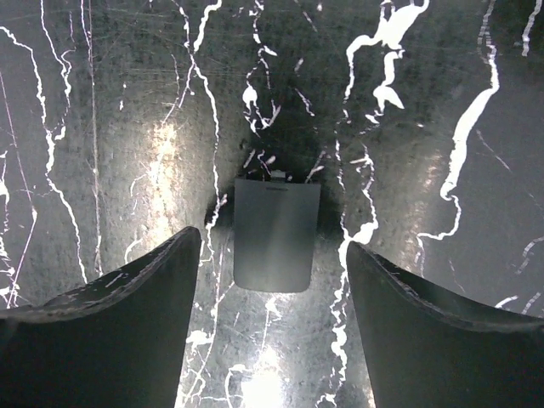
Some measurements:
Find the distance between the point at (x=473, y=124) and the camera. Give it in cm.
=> 14 cm
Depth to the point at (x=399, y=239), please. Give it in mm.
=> 159 mm
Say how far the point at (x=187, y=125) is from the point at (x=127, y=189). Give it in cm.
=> 4 cm
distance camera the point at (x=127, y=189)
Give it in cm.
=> 16 cm
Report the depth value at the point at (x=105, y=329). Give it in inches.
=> 3 in
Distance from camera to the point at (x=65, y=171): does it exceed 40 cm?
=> no
